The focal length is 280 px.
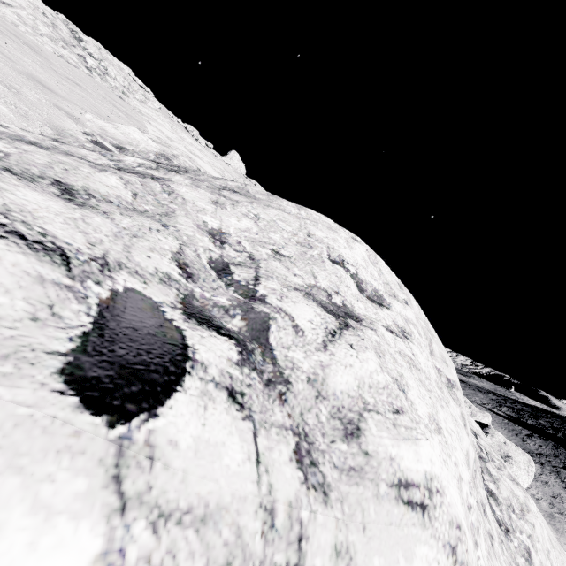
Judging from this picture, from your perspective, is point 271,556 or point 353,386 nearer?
point 271,556

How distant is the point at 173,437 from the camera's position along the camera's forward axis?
1.46 meters

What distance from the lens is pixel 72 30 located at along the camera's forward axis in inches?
533

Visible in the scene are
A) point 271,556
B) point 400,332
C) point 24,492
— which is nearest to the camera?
point 24,492

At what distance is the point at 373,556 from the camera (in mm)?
1846

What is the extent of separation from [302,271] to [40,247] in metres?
2.82

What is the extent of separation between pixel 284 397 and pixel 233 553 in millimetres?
1021

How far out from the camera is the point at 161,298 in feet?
7.33

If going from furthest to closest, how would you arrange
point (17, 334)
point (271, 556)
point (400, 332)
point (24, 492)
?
point (400, 332) > point (271, 556) > point (17, 334) > point (24, 492)

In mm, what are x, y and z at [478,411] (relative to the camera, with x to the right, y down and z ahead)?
(10740, 7087, 15586)

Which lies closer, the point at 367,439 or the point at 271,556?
the point at 271,556

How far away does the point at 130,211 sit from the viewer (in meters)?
2.87

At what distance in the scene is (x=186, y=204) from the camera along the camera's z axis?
3621mm

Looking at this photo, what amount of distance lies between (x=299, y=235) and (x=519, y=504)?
25.2 feet

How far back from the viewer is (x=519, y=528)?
5707 mm

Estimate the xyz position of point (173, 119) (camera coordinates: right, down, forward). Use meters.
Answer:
(-7.58, -11.32, 19.64)

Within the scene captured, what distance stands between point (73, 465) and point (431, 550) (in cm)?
257

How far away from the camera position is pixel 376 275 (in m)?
5.20

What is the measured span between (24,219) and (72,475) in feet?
5.16

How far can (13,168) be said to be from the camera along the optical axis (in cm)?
224

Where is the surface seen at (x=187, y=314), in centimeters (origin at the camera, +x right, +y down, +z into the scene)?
(-77, 25, 227)

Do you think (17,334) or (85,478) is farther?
(17,334)

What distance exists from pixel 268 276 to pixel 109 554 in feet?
8.47
